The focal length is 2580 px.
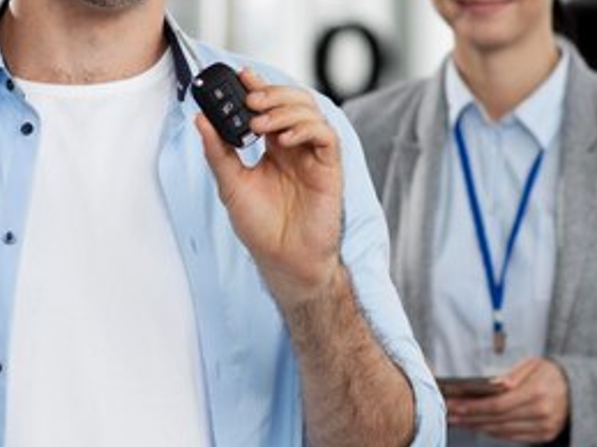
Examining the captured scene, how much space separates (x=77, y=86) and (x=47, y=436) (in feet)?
1.09

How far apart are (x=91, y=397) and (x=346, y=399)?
23cm

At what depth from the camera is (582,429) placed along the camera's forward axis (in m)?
3.24

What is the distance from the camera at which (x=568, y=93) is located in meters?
3.49

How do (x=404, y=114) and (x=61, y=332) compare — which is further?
(x=404, y=114)

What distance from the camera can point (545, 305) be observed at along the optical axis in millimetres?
3430

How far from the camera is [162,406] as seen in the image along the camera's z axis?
2308mm

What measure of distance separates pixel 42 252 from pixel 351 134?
0.32m

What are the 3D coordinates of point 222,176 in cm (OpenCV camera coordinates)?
(-7, -4, 221)

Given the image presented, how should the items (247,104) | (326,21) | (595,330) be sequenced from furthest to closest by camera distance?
(326,21) → (595,330) → (247,104)

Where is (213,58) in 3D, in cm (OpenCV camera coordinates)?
(-8, -16, 245)

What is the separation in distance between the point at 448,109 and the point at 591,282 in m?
0.34

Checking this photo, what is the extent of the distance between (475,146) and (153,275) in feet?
4.21

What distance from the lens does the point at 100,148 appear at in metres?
2.38

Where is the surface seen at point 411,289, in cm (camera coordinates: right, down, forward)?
(15, 9, 347)

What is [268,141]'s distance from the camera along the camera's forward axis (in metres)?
2.25

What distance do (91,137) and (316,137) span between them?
0.90ft

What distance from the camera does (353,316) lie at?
7.47 ft

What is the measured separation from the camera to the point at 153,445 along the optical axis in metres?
2.30

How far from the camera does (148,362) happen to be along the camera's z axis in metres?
2.31

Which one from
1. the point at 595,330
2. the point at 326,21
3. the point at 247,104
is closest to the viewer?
the point at 247,104

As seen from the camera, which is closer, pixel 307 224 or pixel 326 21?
pixel 307 224

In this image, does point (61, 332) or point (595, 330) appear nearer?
point (61, 332)
